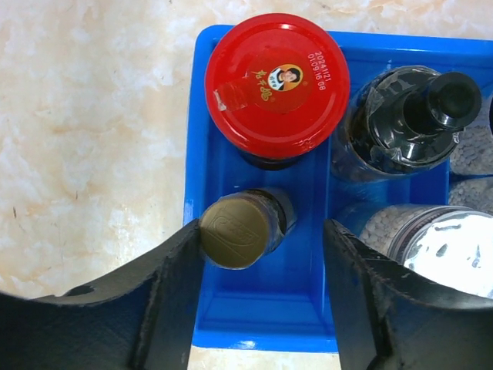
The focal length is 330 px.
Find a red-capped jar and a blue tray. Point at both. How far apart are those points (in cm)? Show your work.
Red-capped jar: pixel (277, 71), depth ≈ 14.7 cm
Blue tray: pixel (263, 311), depth ≈ 24.3 cm
Offset across the image ≈ 14.3 cm
Depth offset = 24.3 − 14.7 = 9.6 cm
Total distance = √(offset across the image² + depth offset²) = √(14.3² + 9.6²) = 17.2 cm
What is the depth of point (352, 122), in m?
0.190
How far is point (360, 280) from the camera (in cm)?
9.3
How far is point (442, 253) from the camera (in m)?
0.132
